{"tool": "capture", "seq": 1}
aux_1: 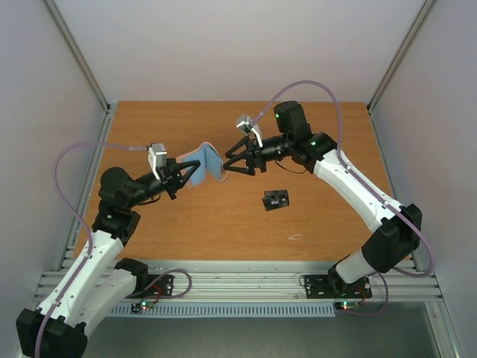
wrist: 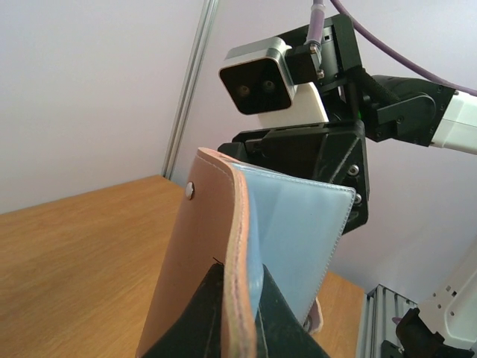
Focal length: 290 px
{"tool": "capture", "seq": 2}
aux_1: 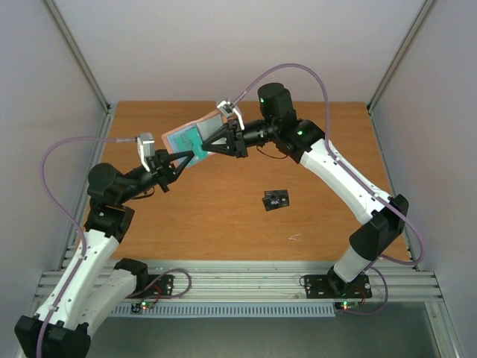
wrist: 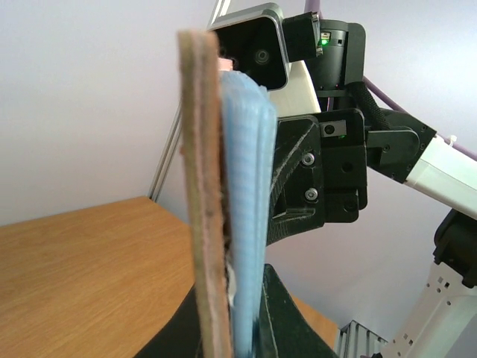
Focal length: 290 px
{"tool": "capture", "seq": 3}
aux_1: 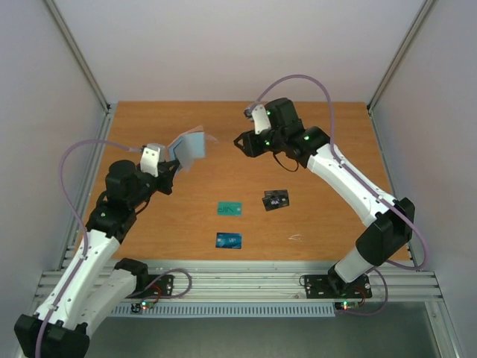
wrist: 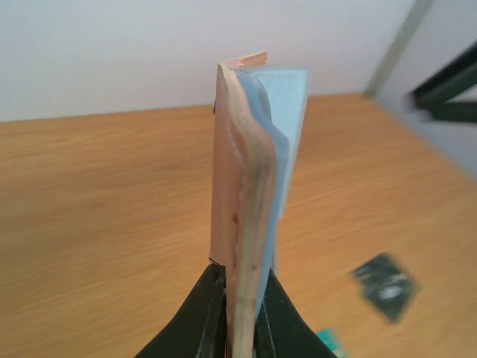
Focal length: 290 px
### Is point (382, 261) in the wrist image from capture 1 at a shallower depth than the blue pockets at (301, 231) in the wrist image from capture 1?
No

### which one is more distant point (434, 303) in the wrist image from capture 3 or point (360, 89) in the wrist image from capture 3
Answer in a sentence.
Between point (434, 303) in the wrist image from capture 3 and point (360, 89) in the wrist image from capture 3, the object deeper in the scene is point (360, 89) in the wrist image from capture 3.

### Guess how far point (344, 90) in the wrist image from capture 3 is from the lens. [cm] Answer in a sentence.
Looking through the camera, point (344, 90) in the wrist image from capture 3 is about 84.7 centimeters away.

